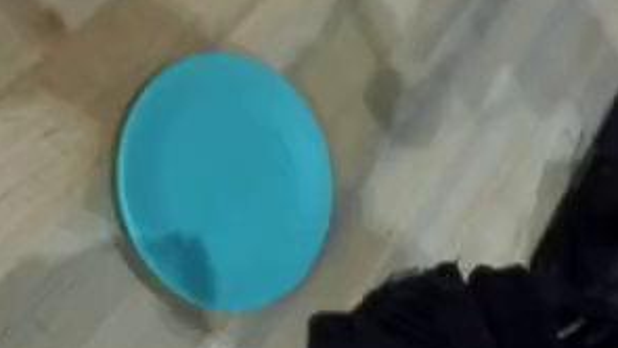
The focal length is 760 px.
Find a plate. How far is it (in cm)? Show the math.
Location: (227, 179)
Edges: (223, 53), (223, 313)
Apparent span = 313 - 53 = 260 px
True span ≈ 11.5 cm
Distance from the camera = focal length × true span / apparent span = 760 × 11.5 / 260 = 33.6 cm
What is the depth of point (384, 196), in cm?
41.3
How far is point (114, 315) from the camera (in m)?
0.307
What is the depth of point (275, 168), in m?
0.359
